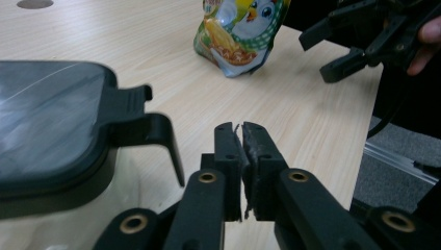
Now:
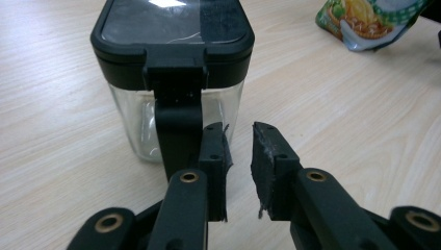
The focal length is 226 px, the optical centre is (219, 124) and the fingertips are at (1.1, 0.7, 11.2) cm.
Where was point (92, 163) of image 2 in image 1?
out of view
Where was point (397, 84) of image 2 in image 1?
[271, 108]
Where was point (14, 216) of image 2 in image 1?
out of view
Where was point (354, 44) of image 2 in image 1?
[228, 70]
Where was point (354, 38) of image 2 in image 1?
[226, 64]
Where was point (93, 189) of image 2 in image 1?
out of view
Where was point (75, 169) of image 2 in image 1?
out of view
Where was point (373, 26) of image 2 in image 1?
[238, 53]
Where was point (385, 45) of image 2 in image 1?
[257, 67]
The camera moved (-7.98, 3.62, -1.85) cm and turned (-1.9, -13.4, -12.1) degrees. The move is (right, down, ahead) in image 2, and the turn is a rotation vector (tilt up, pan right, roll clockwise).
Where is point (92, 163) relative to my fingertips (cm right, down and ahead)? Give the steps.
Match in image 1: out of view, so can't triangulate
Depth by eye ≈ 15.2 cm
Right of the camera = (x − centre x) × depth / focal length = (92 − 219) × 15.2 / 226 = -8.5 cm
Down from the camera = (y − centre y) × depth / focal length = (163 − 124) × 15.2 / 226 = 2.6 cm
Offset = (right, down, depth) − fingertips = (-8.5, 2.6, 15.2) − (1.1, 0.7, 11.2) = (-9.6, 1.9, 4.0) cm
Is that point where the fingertips would close? no
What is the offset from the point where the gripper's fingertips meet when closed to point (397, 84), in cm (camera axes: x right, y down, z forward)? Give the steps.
Match in image 1: (271, 108)
Lens distortion: small
With the camera's turn undone = (271, 108) rotated by (1.9, 13.4, 12.1) degrees = (334, 117)
Shift in x = 334 − 397 = -63 px
Pixels from centre = 334 − 219 = 115 px
Depth = (focal length × move right − pixels from centre × move ahead) / shift = (226 × (-7.98) − 115 × (-1.85)) / (-63) = (-1803.48 − (-212.75)) / (-63) = -1590.73 / (-63) = 25.2 cm
Right of the camera ≈ 20.1 cm
Down from the camera ≈ -4.5 cm
Offset = (right, down, depth) − fingertips = (20.1, -4.5, 25.2) − (1.1, 0.7, 11.2) = (19.0, -5.2, 14.0) cm
Is that point where the fingertips would close? no
